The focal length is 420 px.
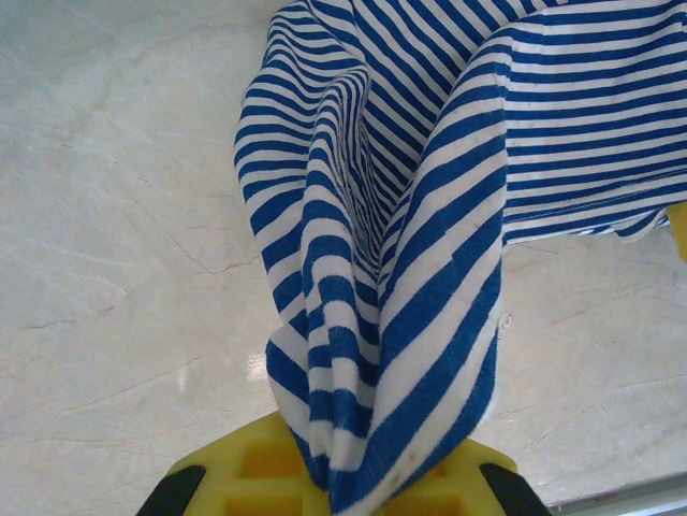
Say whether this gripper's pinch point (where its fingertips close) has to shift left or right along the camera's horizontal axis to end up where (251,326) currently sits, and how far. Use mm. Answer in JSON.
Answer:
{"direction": "left", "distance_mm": 52}

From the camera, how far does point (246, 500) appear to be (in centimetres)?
5.7

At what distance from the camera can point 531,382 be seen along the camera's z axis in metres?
0.295

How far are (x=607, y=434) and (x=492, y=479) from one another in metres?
0.336

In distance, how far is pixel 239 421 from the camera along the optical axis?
0.264 metres

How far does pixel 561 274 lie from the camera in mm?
278

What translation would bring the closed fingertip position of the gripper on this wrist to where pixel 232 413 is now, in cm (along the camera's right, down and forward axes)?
(-6.6, 6.1, 16.9)

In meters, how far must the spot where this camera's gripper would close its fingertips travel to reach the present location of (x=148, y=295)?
0.179

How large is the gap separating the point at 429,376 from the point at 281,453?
0.029 metres

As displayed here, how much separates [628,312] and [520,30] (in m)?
0.206

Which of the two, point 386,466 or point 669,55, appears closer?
point 386,466

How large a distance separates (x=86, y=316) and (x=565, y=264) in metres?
0.295

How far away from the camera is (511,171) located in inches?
9.25

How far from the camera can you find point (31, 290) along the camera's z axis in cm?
22.5

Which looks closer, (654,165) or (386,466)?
(386,466)

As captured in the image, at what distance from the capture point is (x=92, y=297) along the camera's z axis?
231mm

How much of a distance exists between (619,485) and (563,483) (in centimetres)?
5.3

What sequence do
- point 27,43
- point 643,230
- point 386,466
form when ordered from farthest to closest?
point 643,230 → point 27,43 → point 386,466

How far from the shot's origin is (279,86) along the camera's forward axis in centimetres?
17.9

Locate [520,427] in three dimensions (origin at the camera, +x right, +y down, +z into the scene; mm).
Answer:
(132, 121, 303)

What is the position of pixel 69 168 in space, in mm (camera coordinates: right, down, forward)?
(-137, -47, 214)

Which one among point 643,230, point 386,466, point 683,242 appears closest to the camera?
point 386,466

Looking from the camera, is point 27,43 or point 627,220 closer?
point 27,43

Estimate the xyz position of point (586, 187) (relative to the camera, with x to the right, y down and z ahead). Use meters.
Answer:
(0.144, -0.041, 0.241)

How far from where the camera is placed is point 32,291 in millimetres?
225

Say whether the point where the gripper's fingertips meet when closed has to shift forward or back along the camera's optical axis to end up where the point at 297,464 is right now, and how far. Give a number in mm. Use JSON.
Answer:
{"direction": "back", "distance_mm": 21}

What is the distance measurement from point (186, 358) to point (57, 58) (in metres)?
0.169
